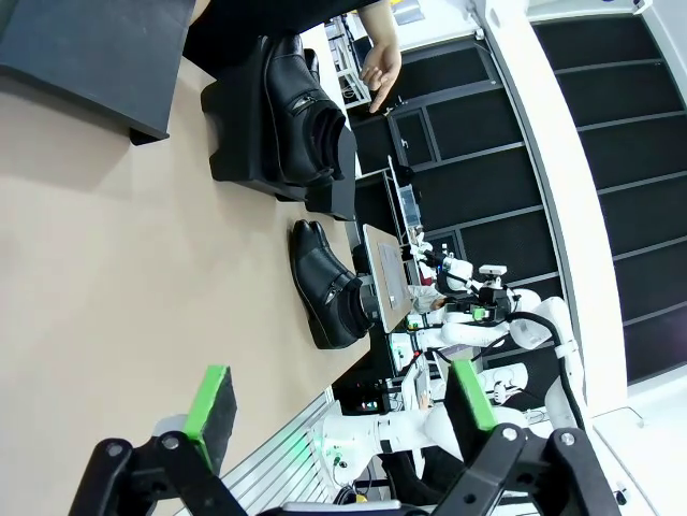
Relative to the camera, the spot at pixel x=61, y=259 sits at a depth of 28 cm.
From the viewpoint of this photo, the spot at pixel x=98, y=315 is 31 cm away.
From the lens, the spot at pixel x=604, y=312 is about 400 cm away.
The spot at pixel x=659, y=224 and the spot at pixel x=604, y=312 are 136 cm apart.
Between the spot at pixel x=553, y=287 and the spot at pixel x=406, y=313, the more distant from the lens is the spot at pixel x=553, y=287.
